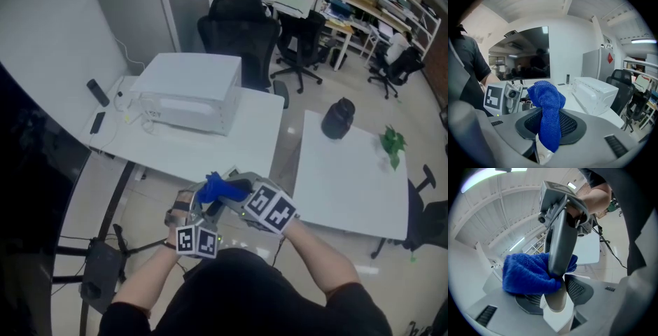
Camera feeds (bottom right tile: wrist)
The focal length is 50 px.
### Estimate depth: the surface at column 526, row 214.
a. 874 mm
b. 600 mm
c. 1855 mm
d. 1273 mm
c

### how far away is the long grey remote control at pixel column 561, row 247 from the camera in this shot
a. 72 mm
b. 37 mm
a

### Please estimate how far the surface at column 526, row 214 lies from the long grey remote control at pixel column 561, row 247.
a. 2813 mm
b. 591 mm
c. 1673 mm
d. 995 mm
a

